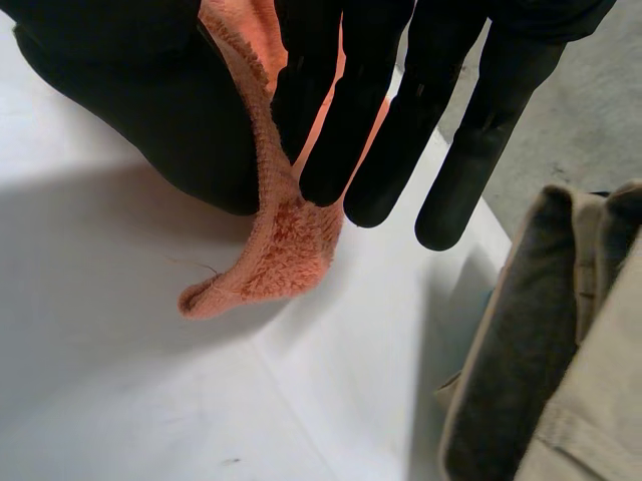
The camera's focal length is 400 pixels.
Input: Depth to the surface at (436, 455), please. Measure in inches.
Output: About 8.5 in
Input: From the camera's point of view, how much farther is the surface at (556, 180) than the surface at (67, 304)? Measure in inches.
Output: About 17.4 in
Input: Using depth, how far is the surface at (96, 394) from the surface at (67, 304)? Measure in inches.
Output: About 1.2 in
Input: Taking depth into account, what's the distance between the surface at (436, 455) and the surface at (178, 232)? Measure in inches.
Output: About 7.2 in
